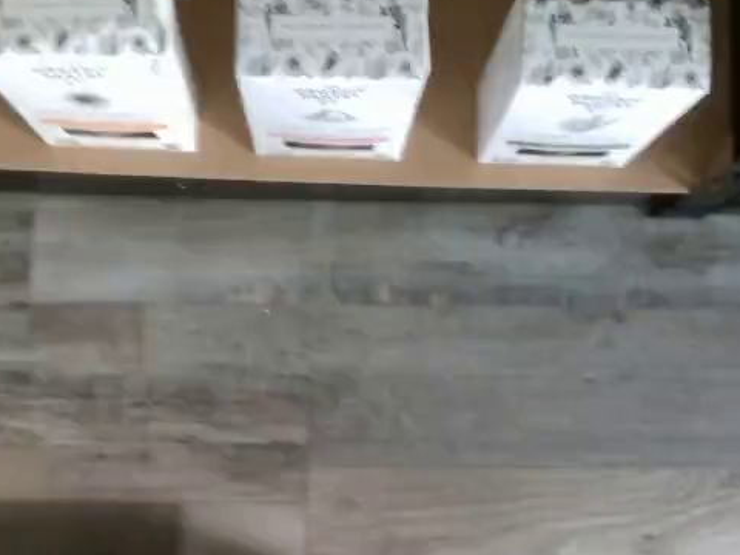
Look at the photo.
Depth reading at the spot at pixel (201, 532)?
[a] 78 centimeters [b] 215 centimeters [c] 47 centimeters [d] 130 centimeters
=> [a]
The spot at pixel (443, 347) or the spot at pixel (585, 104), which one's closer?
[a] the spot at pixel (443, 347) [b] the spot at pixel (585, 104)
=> [b]
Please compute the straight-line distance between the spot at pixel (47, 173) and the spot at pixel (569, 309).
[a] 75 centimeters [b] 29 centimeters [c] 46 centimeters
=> [c]
